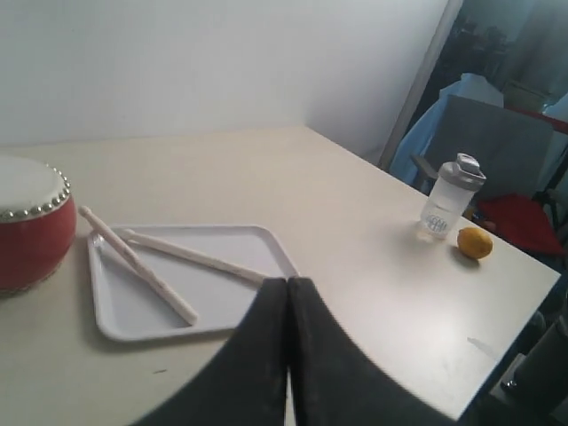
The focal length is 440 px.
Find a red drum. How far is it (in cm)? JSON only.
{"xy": [38, 219], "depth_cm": 41.8}
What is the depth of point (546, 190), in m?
1.848
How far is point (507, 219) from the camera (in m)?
1.648
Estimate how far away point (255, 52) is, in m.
0.952
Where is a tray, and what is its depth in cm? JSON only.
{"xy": [130, 314], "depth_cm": 46.5}
